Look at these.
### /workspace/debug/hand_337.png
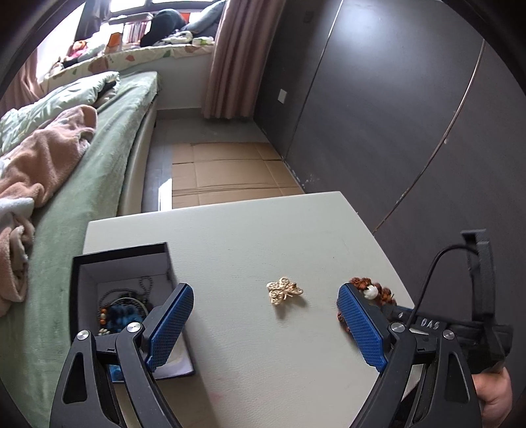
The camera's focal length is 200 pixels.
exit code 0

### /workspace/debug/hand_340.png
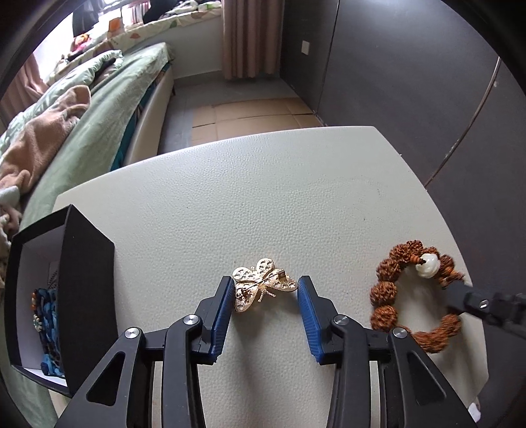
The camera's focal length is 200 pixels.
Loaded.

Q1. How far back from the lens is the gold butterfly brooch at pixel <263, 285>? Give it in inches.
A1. 4.7 inches.

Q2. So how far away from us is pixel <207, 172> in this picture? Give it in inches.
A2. 6.7 inches.

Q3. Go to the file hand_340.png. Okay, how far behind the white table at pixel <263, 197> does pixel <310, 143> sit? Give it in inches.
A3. 1.3 inches.

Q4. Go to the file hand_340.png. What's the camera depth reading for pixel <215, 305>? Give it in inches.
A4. 3.5 inches.

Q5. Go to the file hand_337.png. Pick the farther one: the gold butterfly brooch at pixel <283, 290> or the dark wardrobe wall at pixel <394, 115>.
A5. The dark wardrobe wall.

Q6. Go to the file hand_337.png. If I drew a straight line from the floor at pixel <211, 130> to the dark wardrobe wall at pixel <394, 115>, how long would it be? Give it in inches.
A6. 47.7 inches.

